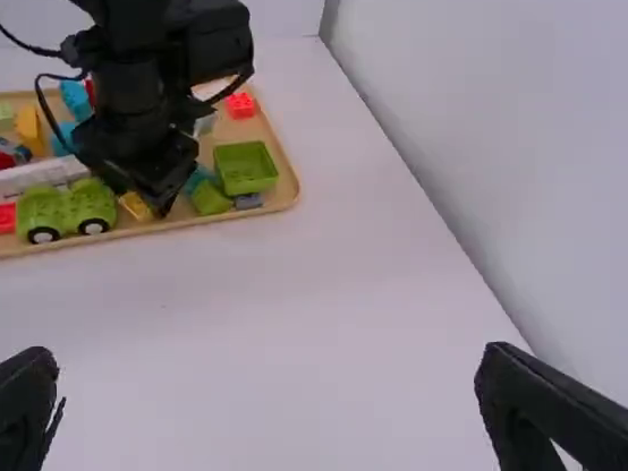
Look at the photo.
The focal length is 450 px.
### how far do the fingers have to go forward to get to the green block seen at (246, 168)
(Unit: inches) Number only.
16.0

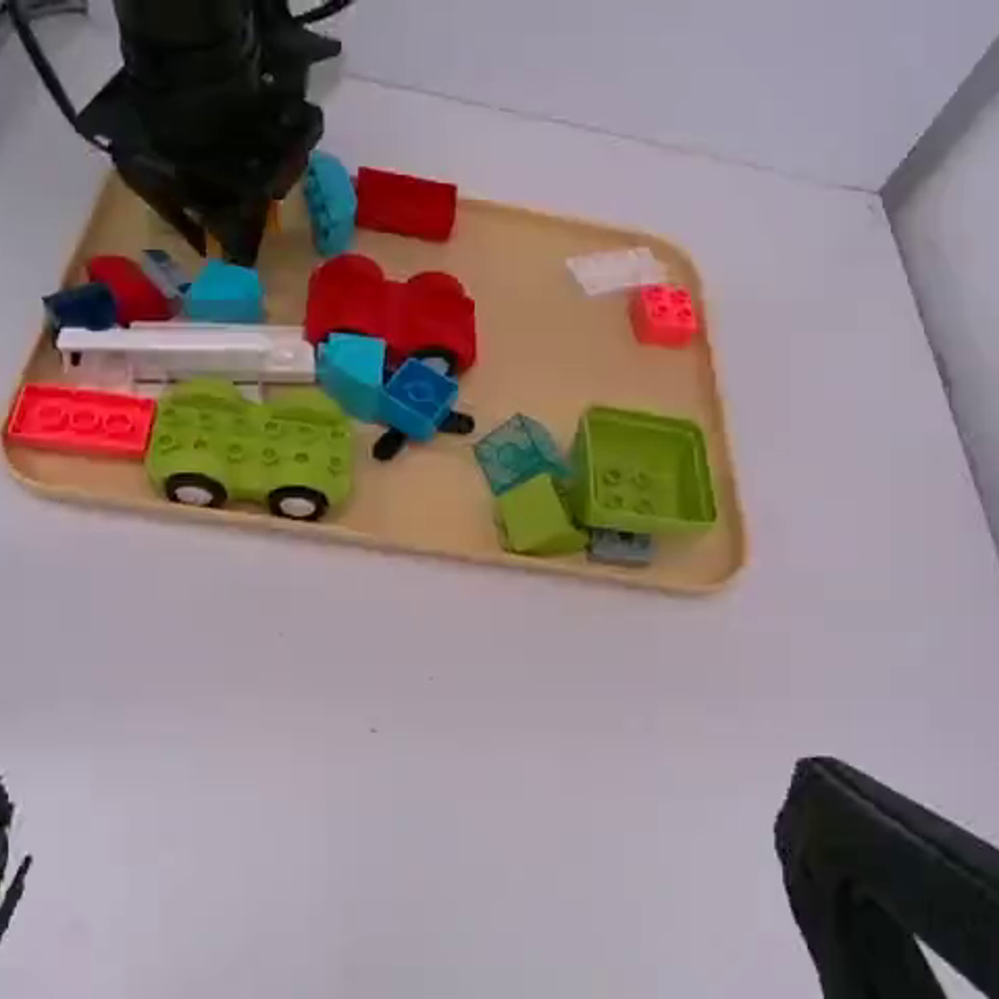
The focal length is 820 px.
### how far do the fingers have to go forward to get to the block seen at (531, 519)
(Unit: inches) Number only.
11.2

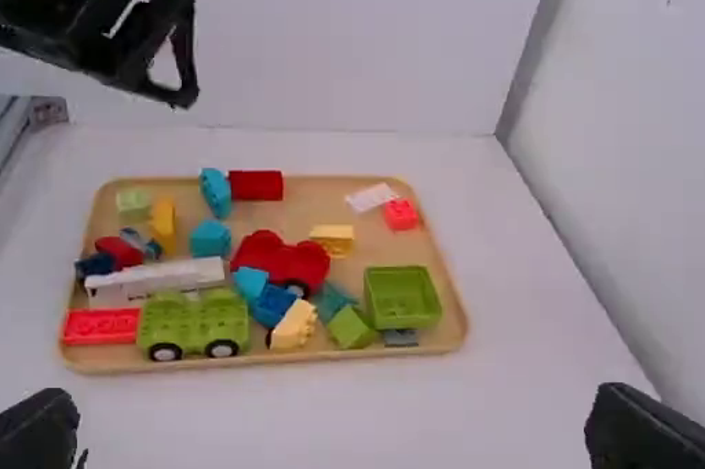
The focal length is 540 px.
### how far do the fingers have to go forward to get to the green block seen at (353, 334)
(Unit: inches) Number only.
12.8

